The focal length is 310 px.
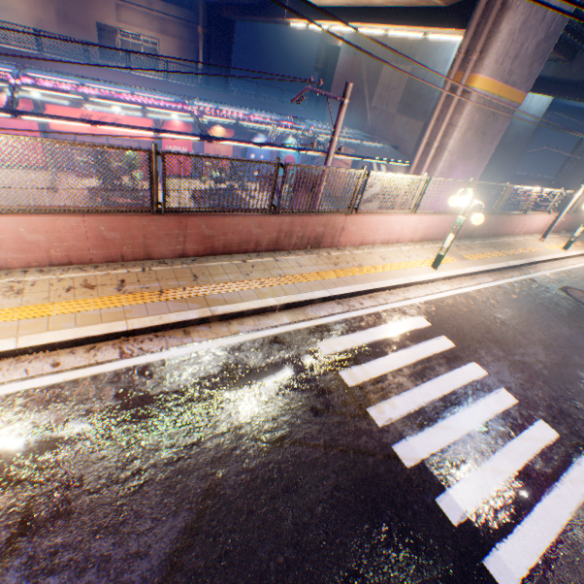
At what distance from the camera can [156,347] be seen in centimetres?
509

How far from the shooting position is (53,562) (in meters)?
2.86

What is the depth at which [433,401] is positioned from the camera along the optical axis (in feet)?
17.8

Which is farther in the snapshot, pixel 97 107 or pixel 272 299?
pixel 97 107

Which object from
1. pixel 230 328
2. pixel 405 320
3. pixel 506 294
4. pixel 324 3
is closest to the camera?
pixel 230 328

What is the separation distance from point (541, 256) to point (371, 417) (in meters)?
12.8

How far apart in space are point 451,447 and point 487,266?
8.08 m

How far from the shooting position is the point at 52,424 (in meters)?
3.83

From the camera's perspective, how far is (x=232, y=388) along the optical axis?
4.78m

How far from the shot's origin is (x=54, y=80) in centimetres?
1582

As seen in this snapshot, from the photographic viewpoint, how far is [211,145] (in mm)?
27729

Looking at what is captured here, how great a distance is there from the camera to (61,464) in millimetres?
3507

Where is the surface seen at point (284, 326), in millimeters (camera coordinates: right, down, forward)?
(-145, 698, 6211)

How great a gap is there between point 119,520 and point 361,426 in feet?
10.6

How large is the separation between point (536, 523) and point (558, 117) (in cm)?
8086

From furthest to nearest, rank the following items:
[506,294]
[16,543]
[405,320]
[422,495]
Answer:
[506,294], [405,320], [422,495], [16,543]

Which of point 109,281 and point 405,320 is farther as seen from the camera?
point 405,320

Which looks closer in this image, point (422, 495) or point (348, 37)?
point (422, 495)

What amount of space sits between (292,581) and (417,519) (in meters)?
1.72

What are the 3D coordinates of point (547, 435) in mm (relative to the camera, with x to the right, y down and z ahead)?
(4510, 2531, 5364)

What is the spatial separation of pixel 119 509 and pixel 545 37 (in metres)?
16.5

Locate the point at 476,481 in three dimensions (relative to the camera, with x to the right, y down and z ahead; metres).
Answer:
(2.66, 2.73, 4.38)

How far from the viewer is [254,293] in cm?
653
